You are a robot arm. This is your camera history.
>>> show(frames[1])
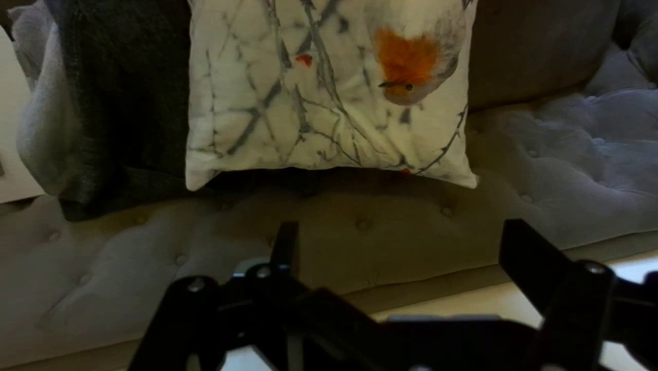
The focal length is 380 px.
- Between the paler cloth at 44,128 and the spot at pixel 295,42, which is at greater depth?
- The paler cloth at 44,128.
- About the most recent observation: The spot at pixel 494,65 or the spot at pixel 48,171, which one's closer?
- The spot at pixel 48,171.
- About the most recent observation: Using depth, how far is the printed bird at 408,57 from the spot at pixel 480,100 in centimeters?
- 41 cm.
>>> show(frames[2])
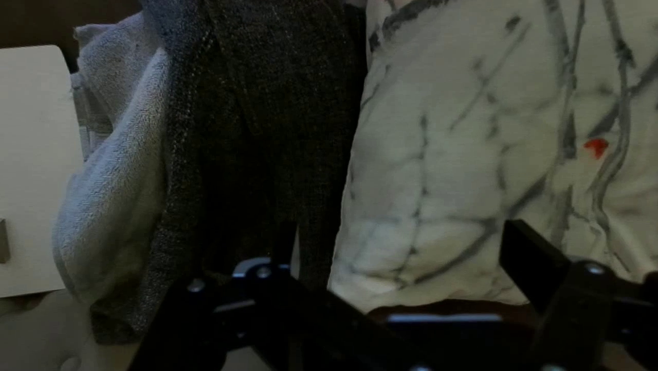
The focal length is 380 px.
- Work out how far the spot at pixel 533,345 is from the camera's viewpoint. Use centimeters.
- 8 cm.
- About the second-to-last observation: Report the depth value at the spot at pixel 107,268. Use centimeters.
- 63 cm.
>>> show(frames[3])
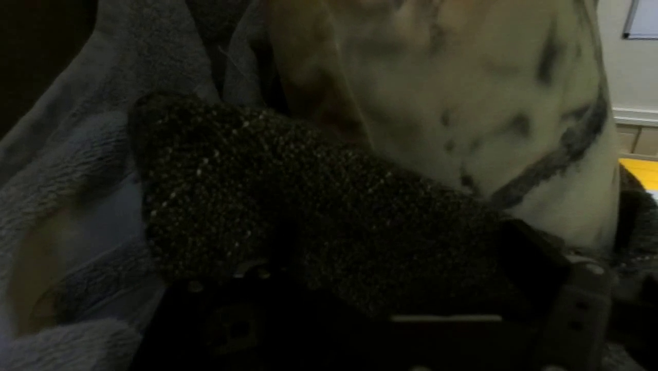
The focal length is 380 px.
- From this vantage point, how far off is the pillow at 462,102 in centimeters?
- 16 cm.
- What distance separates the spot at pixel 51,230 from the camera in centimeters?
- 15 cm.
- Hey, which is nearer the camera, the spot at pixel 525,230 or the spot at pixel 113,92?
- The spot at pixel 525,230.
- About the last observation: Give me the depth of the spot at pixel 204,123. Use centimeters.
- 13 cm.
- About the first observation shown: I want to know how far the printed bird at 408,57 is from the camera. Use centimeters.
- 50 cm.
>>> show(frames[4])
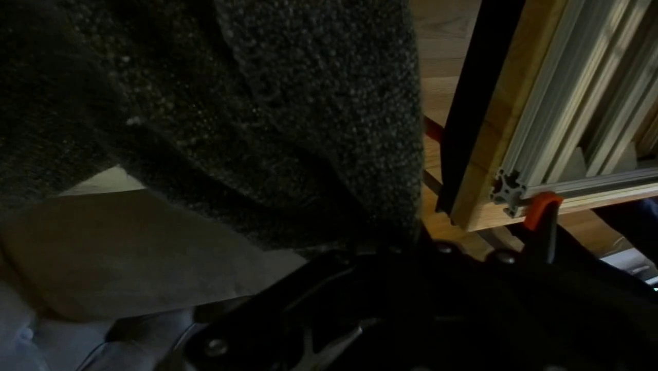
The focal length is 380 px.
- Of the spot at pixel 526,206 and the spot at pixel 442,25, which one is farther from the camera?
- The spot at pixel 442,25.
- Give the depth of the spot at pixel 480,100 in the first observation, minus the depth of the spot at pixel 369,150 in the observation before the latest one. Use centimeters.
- 67 cm.
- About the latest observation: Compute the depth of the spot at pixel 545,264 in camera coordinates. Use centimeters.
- 12 cm.
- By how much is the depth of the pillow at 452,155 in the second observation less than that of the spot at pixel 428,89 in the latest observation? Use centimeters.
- 88 cm.
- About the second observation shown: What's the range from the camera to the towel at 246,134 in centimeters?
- 35 cm.
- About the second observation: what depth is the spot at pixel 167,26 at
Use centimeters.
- 30 cm.
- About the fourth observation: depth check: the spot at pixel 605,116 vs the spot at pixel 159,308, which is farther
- The spot at pixel 159,308.
